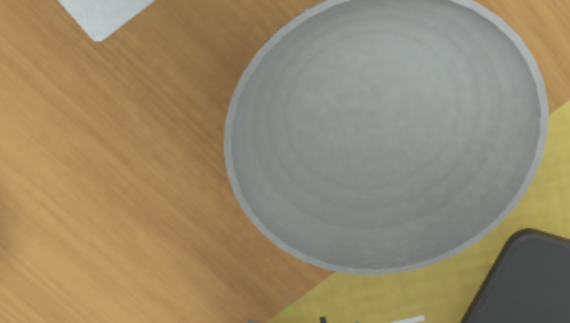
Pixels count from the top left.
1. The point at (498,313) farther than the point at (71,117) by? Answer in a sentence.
The range offset of the point at (498,313) beyond the point at (71,117) is 2.3 inches.
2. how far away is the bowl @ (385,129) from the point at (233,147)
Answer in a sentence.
Measured in 3D, the distance from the point at (233,147) to the bowl @ (385,129) is 2.8 inches.
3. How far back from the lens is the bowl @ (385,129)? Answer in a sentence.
From where the picture was taken, the bowl @ (385,129) is about 15.9 inches away.
